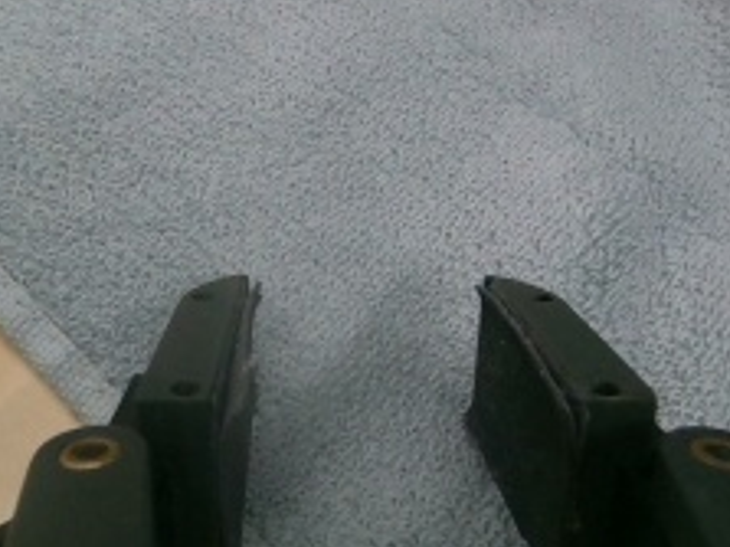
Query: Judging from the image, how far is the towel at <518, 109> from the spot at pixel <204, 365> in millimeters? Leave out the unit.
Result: 109
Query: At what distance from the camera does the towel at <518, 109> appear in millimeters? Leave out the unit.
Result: 161
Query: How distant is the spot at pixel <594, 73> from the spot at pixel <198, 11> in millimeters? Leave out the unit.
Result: 93
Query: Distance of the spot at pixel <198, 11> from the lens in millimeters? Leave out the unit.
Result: 150
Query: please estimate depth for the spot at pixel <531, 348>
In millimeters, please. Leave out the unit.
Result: 83
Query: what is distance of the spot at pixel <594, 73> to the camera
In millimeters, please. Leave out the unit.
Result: 175
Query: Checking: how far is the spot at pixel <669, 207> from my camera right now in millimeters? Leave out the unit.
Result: 150
